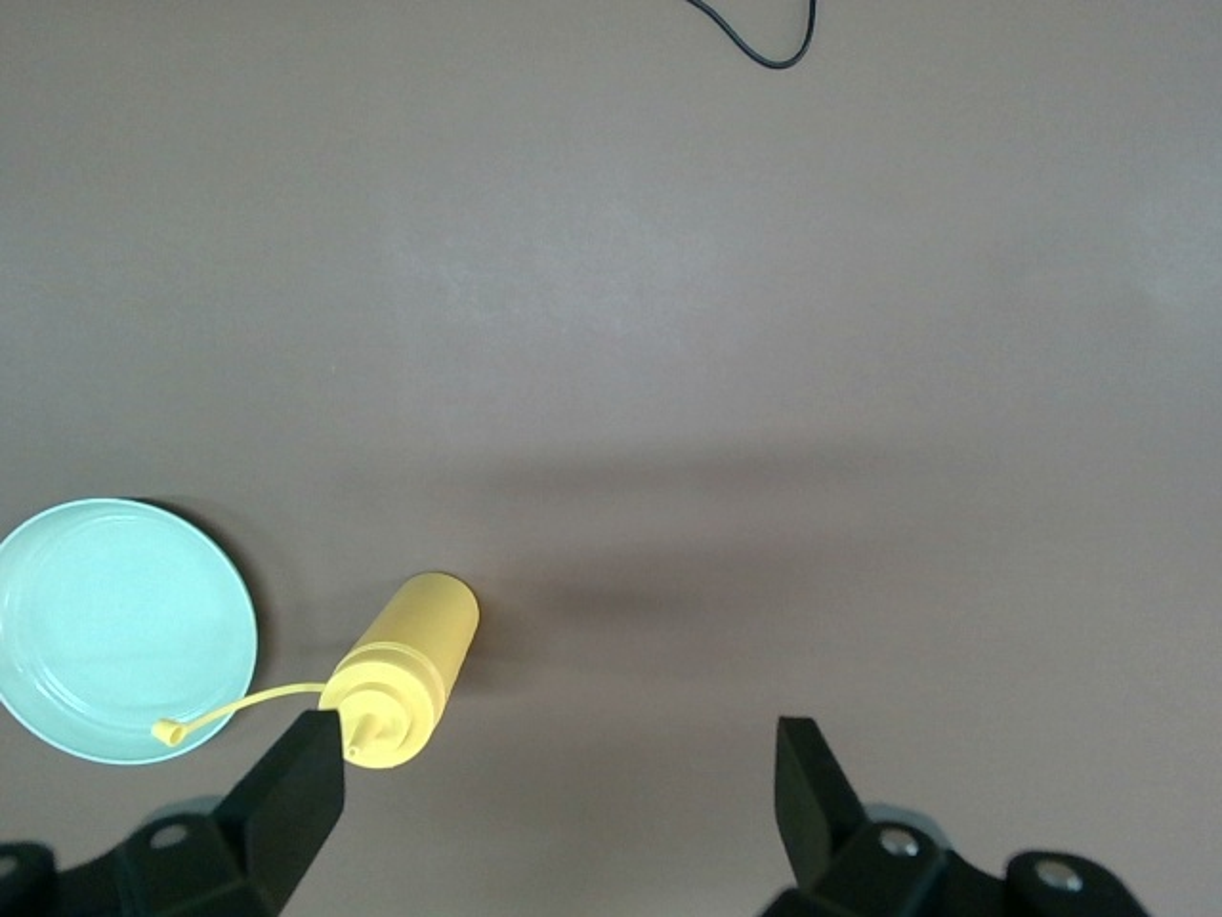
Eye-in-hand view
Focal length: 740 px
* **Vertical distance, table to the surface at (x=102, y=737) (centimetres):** 1.7
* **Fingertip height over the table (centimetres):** 37.6
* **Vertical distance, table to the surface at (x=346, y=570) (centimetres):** 0.0
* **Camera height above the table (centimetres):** 52.9
